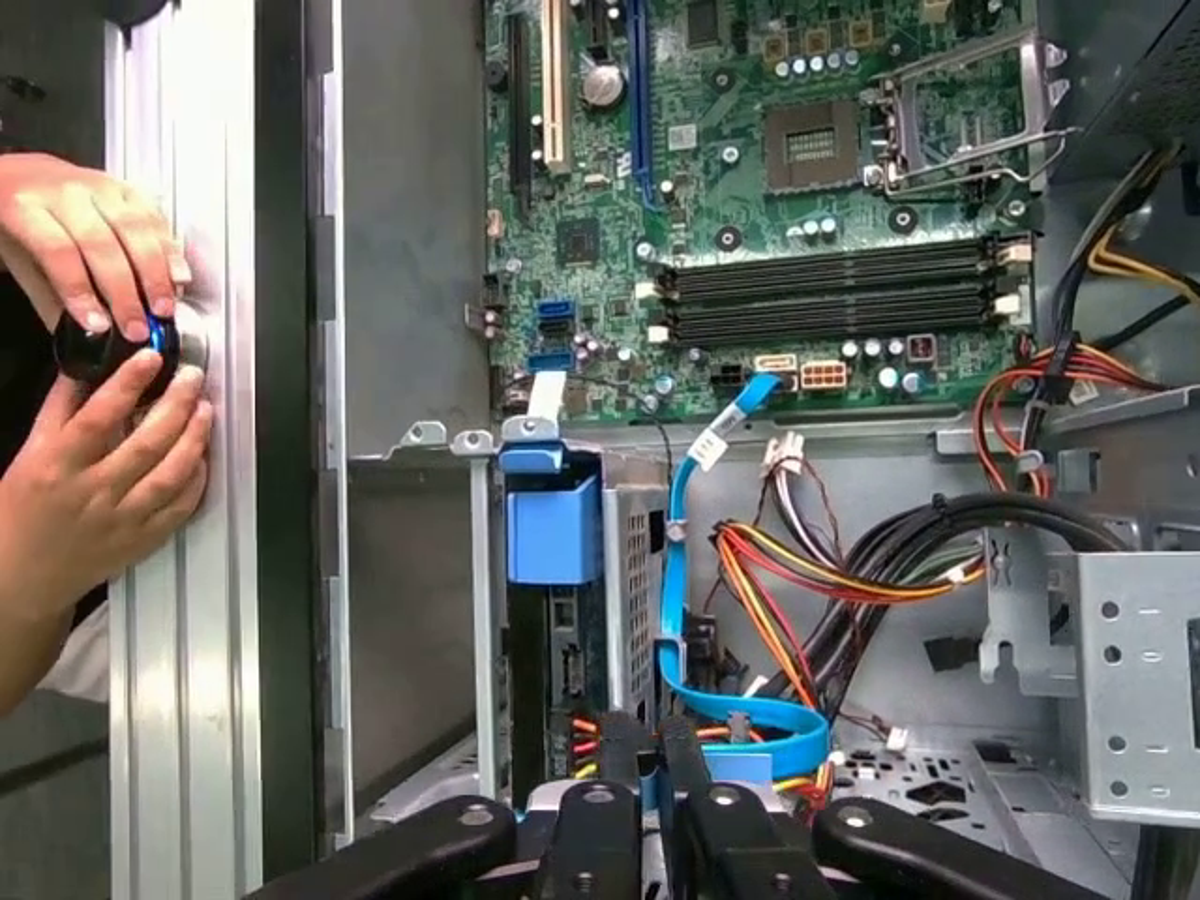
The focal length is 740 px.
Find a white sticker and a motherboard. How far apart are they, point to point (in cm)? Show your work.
White sticker: at (681, 135), depth ≈ 34.5 cm
Motherboard: at (739, 188), depth ≈ 33.7 cm
Offset in the image plane ≈ 3.8 cm
Depth offset = 34.5 - 33.7 = 0.8 cm
Distance = √(offset in the image plane² + depth offset²) = √(3.8² + 0.8²) = 3.9 cm
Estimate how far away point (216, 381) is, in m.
0.441
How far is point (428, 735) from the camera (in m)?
0.293
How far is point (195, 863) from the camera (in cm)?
43.5
